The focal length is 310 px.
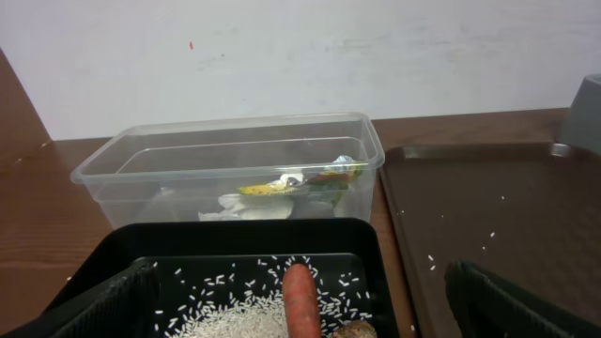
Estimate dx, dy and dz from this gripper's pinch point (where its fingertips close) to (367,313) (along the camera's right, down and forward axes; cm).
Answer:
(5.6, 8.8, 16.2)

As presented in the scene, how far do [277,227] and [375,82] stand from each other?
386 mm

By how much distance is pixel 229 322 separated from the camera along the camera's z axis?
25.8 cm

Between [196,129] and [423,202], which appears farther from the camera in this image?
[196,129]

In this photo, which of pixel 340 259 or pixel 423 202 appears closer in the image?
pixel 340 259

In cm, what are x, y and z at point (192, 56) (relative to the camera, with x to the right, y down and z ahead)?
(-20.2, -20.7, 55.8)

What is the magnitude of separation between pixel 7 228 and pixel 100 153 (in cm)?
19.3

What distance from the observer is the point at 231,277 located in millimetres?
300

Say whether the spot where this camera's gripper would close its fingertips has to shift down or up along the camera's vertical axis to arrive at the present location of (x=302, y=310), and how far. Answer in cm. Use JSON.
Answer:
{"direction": "down", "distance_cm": 7.6}

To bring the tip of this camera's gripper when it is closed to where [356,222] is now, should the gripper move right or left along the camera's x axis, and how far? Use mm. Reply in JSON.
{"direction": "right", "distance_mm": 53}

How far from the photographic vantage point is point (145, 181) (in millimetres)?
295

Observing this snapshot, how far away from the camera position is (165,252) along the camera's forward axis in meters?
0.33

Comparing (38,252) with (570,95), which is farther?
(570,95)

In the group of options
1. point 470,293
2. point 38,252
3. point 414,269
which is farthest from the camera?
point 38,252

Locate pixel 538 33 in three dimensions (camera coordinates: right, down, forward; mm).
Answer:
(414, -239, 530)

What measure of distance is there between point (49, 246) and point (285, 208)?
29.6 centimetres

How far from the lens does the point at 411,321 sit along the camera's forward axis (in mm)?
248

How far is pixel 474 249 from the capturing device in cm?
30.7

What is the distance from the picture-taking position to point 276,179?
29.3cm

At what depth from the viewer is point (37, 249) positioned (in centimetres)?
36.0

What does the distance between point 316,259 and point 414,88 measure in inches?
16.42

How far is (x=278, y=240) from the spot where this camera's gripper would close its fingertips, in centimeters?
22.3

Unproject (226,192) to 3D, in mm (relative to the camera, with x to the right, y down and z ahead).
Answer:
(-75, 23, 302)

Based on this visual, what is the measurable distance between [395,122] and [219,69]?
35.1 centimetres

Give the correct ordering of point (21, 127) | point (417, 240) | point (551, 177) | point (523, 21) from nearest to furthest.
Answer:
point (417, 240) < point (551, 177) < point (523, 21) < point (21, 127)

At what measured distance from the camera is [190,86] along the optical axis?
58.6 cm

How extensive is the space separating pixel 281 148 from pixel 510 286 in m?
0.35
